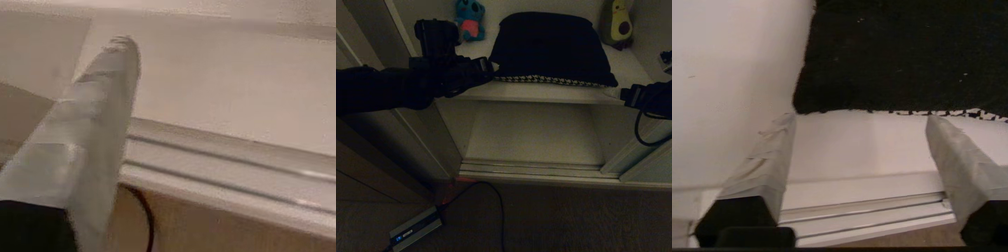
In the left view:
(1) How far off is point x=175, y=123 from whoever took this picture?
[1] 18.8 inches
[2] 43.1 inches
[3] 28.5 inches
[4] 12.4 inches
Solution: 3
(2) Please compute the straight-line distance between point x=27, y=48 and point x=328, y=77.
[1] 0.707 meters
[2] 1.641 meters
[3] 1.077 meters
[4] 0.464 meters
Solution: 4
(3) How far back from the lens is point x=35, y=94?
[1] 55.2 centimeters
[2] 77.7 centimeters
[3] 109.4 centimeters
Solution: 2
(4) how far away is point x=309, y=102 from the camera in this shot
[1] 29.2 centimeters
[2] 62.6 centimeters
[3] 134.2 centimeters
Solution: 2
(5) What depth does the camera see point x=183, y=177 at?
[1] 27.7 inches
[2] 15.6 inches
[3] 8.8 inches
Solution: 1
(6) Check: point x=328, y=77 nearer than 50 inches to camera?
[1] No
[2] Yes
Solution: 2
